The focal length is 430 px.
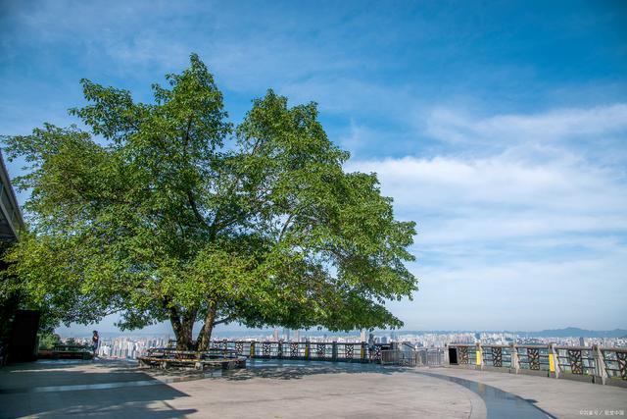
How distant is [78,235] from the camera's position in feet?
50.5

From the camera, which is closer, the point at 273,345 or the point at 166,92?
the point at 166,92

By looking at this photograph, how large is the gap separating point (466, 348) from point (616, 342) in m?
8.22

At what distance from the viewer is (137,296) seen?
1488cm

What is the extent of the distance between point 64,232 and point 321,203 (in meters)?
9.46

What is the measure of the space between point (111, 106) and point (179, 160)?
433 centimetres

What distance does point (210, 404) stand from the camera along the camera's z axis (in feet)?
33.3

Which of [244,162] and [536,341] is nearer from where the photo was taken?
[244,162]

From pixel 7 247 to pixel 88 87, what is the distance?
8311 mm

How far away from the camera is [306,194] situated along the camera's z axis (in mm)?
16156

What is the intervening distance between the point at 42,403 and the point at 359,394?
797cm

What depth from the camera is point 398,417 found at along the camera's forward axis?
891 centimetres

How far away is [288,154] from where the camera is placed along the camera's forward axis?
1786 cm

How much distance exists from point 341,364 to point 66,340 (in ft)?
76.1

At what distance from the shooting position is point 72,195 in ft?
56.4

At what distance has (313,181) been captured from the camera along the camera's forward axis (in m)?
16.4

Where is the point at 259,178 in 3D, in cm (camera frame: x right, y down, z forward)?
(-216, -124, 1712)

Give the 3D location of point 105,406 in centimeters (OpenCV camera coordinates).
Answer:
(-470, 445, 975)

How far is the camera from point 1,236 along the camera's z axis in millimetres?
18391

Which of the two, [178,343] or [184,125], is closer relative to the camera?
[184,125]

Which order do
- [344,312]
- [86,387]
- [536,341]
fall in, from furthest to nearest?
[536,341], [344,312], [86,387]

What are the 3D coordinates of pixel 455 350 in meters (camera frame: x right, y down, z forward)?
(8.42, 8.39, 25.66)

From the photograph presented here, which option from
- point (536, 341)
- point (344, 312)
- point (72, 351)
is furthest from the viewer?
point (72, 351)
